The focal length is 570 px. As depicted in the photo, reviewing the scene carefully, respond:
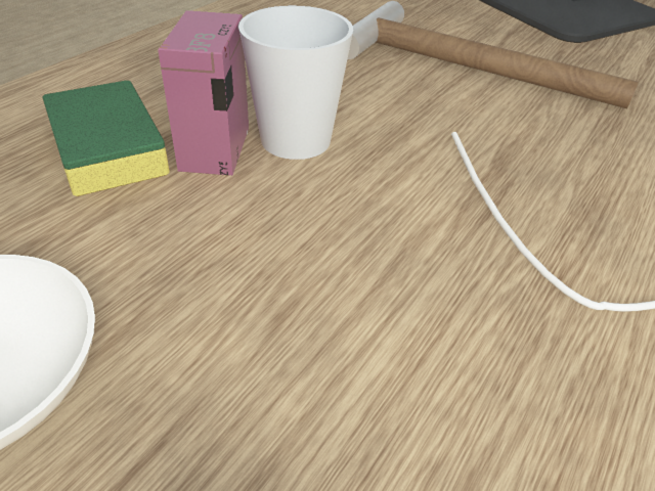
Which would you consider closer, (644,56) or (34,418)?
(34,418)

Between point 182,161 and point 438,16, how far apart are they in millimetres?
410

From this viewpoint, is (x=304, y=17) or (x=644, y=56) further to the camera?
(x=644, y=56)

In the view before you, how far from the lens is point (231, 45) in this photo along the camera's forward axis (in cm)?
37.8

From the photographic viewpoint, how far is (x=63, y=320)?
0.957 ft

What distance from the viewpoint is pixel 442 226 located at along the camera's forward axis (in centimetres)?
38.4

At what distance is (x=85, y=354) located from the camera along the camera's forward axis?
0.253 m

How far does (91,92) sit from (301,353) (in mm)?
283

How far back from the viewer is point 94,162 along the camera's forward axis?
0.379 m

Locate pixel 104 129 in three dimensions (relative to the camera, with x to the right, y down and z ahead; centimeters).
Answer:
(-15.8, -8.3, 40.3)

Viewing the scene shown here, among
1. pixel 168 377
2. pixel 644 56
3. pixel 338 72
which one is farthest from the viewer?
pixel 644 56

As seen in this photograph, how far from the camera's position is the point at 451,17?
671 millimetres

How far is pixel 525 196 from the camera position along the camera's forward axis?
41.3 cm

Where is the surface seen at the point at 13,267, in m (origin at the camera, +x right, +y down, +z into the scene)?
(-0.165, 0.012, 0.298)

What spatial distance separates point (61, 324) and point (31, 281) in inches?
1.19

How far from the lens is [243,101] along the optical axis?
1.417ft

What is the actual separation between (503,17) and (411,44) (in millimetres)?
175
